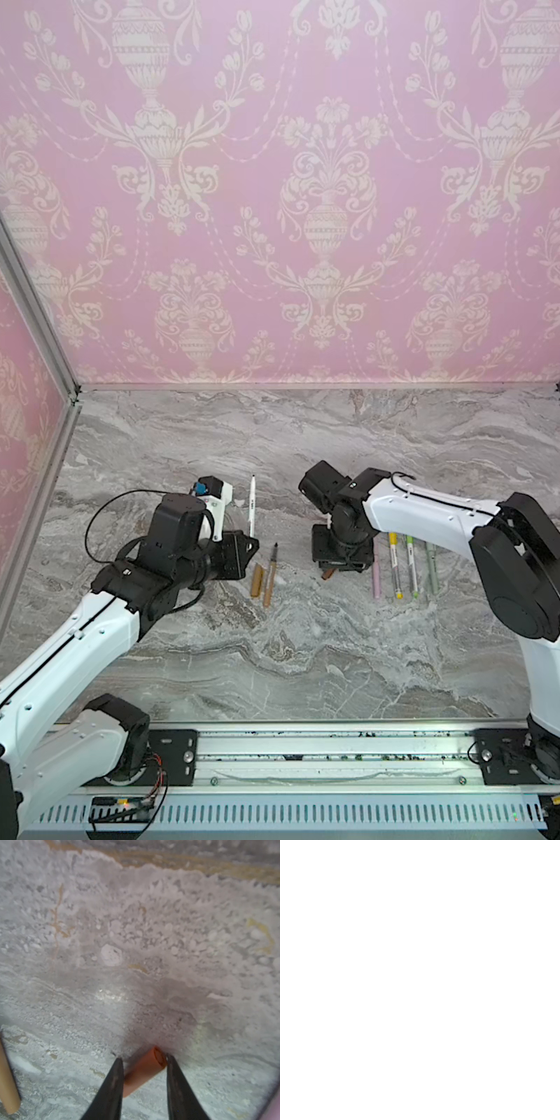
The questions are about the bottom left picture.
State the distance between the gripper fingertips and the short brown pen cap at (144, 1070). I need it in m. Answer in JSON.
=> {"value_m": 0.003}
